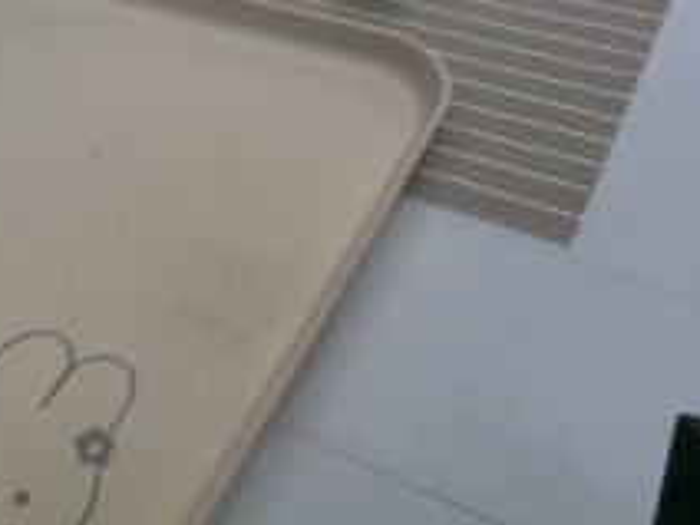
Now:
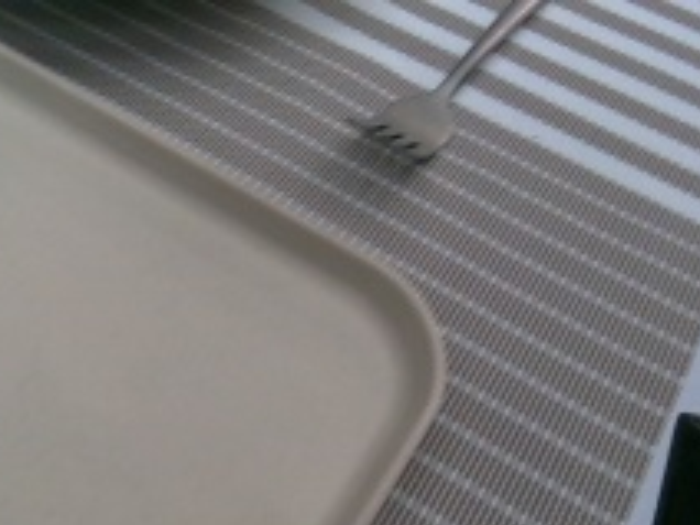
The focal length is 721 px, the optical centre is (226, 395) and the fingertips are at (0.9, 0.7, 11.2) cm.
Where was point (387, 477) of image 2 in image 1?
[407, 164]
